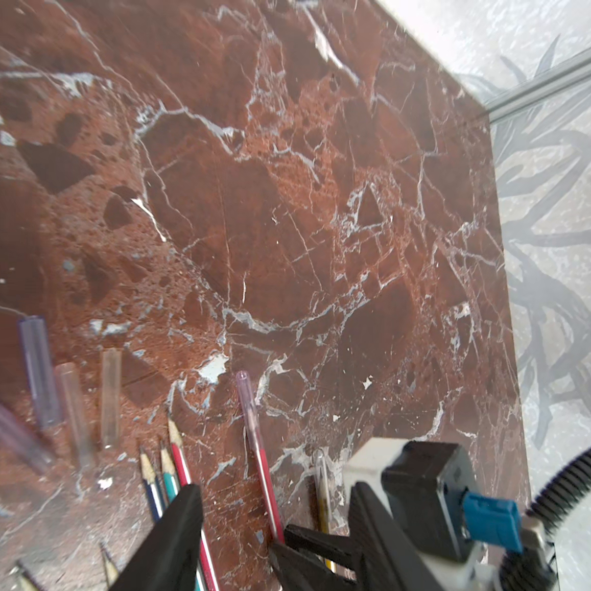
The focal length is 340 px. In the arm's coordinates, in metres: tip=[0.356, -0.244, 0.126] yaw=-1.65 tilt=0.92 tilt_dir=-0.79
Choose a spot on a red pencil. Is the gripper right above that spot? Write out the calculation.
Red pencil: pixel (173, 428)
Going straight down, the gripper lands at: (134, 440)
Gap right in the image ≈ 0.019 m
Gap up in the image ≈ 0.004 m
Image right, in the arm's axes = (cos(yaw), sin(yaw)) = (cos(-1.65), sin(-1.65)) = (-0.079, -0.997)
Image up, in the arm's axes = (-sin(yaw), cos(yaw)) = (0.997, -0.079)
Move = gap right × image right + gap up × image up = 0.019 × (-0.079, -0.997) + 0.004 × (0.997, -0.079) = (0.002, -0.019) m
Goal = tip + move = (0.356, -0.244) + (0.002, -0.019) = (0.358, -0.263) m
Length of the move = √(0.002² + (-0.019)²) = 0.019 m
Lined up (within 0.02 m)? 0.019 < 0.02, so yes
